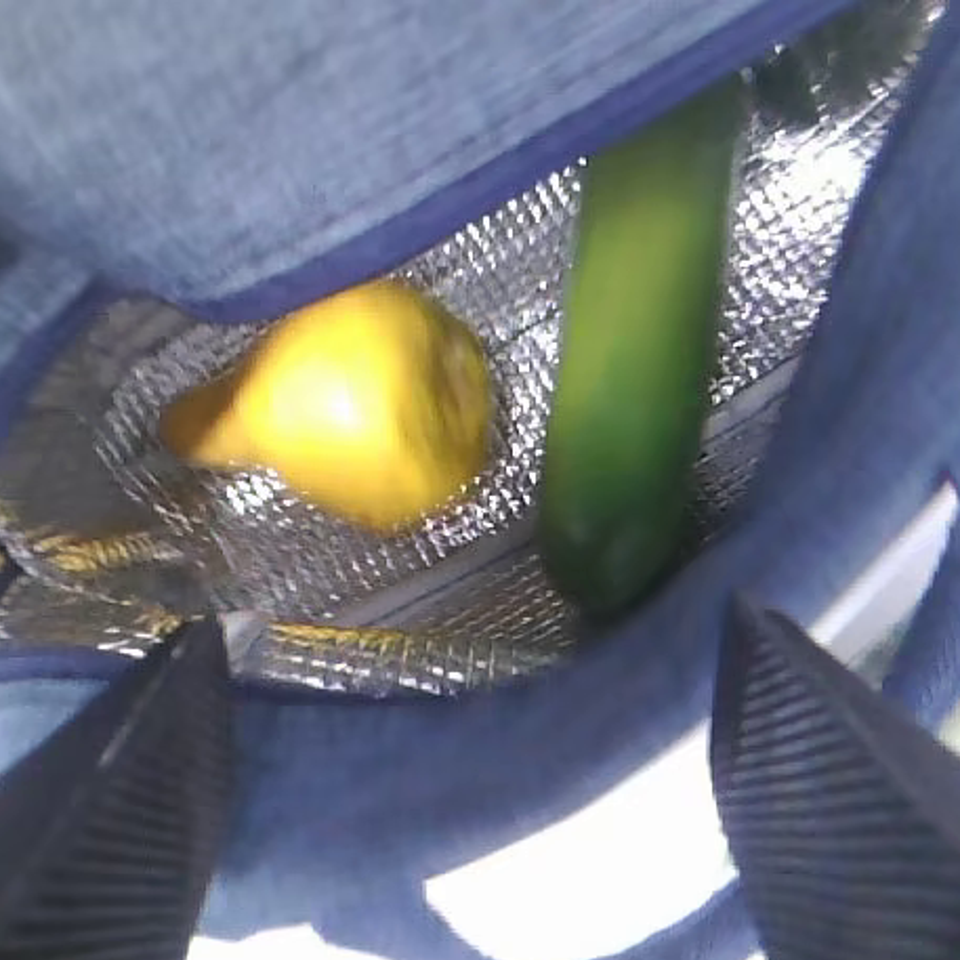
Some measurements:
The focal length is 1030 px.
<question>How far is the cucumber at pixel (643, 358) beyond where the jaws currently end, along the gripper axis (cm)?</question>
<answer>11.4</answer>
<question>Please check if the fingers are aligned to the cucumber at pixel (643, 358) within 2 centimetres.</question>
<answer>no</answer>
